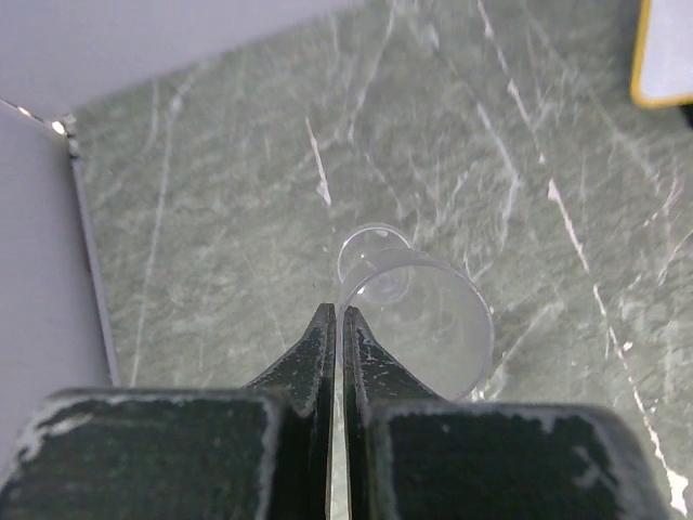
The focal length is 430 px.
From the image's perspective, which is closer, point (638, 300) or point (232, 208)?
point (638, 300)

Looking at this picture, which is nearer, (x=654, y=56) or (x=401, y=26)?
(x=654, y=56)

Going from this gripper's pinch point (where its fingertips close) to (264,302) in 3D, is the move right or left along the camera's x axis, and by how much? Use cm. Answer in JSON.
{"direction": "left", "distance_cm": 8.7}

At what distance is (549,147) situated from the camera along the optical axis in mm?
434

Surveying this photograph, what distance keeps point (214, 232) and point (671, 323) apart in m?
0.469

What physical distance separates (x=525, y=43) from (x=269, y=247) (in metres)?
0.354

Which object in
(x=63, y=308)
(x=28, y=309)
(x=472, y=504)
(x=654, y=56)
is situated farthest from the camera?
(x=63, y=308)

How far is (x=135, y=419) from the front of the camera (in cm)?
3.4

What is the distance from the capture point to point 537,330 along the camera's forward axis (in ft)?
1.349

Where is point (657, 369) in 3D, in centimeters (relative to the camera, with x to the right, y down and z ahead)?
(29.2, 10.0, 39.1)

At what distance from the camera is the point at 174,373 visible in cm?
45.6

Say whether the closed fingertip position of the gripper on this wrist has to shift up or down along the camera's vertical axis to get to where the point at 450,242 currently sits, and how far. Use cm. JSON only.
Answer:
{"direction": "up", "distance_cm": 4.0}

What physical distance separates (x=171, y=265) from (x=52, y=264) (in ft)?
0.438

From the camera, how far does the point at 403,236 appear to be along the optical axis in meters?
0.443

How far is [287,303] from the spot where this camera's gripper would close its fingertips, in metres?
0.308

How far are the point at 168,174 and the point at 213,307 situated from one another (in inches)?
6.53

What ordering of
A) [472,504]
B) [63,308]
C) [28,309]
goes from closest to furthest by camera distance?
[472,504] < [28,309] < [63,308]

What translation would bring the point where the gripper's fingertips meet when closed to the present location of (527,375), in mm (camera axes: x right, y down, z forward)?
(175, 90, 257)

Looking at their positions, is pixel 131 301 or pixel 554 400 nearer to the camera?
pixel 554 400

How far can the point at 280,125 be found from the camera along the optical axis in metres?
0.480

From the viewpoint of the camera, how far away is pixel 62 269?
0.481 meters

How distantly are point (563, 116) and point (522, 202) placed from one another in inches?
4.00

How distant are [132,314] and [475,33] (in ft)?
1.618

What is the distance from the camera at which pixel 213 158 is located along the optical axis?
48.6 centimetres

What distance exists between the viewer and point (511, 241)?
0.427m

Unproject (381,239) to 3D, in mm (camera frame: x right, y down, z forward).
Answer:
(38, -24, 447)

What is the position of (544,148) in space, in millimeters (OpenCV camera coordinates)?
(205, -118, 435)
